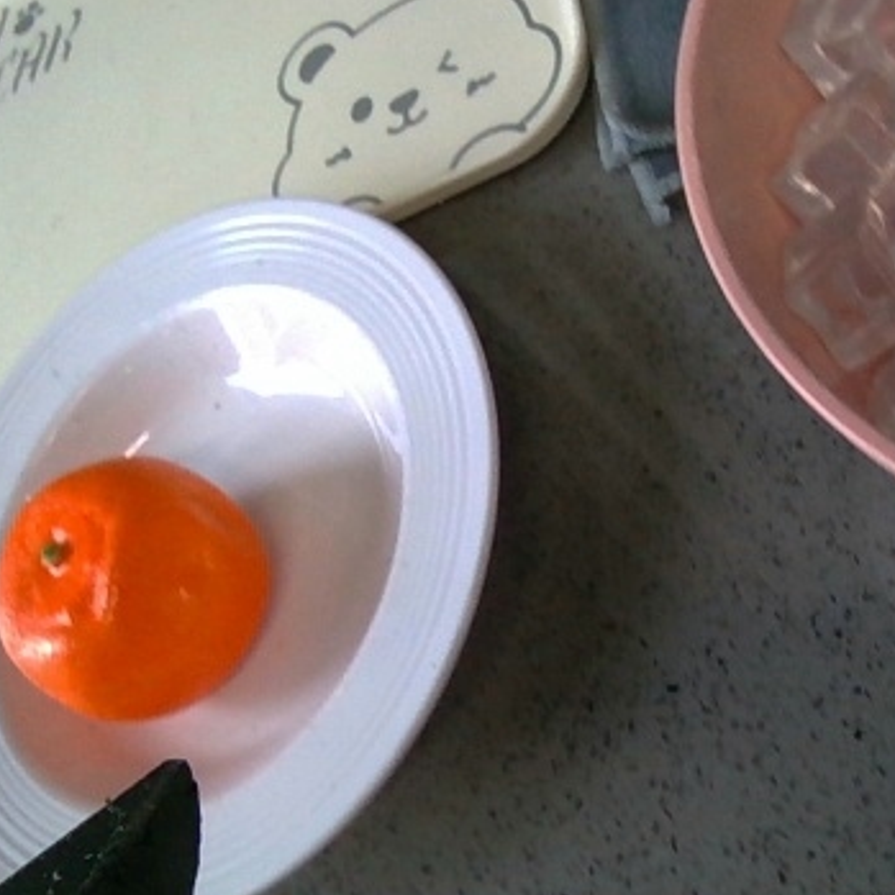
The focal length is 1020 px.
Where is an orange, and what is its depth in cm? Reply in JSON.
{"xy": [132, 580], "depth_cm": 25.6}
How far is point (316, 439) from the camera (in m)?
0.31
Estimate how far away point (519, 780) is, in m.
0.25
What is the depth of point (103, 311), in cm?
32.8
